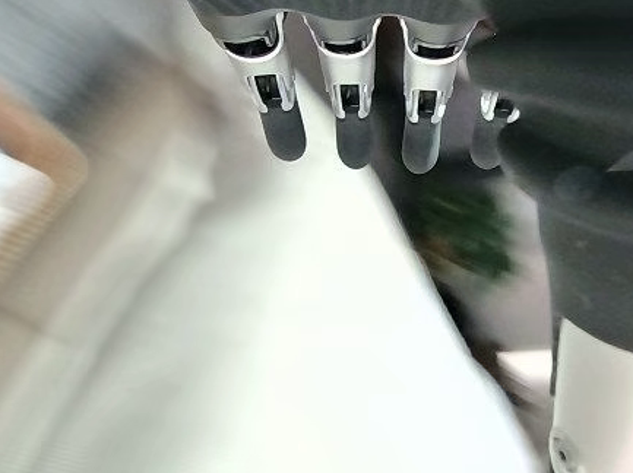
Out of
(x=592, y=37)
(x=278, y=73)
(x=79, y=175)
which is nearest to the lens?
(x=592, y=37)

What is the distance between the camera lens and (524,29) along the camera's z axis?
1.92 inches

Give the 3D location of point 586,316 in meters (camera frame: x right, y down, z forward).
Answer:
(0.038, 0.011, 0.060)

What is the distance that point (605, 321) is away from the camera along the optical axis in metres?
0.058

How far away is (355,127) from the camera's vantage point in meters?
0.171

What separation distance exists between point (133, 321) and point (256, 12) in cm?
41.1

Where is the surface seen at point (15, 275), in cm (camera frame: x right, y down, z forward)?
(-27.3, 3.7, 46.1)

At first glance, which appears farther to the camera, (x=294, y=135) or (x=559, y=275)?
(x=294, y=135)

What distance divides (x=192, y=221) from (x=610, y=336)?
0.528 meters

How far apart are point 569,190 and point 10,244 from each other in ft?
1.671

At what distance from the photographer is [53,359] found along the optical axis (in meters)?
0.448

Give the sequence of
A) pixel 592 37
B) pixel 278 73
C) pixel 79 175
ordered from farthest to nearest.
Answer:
pixel 79 175, pixel 278 73, pixel 592 37

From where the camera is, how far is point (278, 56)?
0.475ft

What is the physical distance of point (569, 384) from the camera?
69 millimetres

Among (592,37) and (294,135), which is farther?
(294,135)

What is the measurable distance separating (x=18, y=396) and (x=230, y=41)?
0.414 m

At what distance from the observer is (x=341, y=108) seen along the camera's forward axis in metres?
0.165

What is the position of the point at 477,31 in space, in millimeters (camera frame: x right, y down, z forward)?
(52, -66, 145)

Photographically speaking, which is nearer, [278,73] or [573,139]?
[573,139]

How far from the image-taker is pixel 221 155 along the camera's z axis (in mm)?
636

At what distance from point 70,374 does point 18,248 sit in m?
0.132

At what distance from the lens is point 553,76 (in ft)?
0.157

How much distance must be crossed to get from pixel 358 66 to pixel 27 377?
1.412 feet
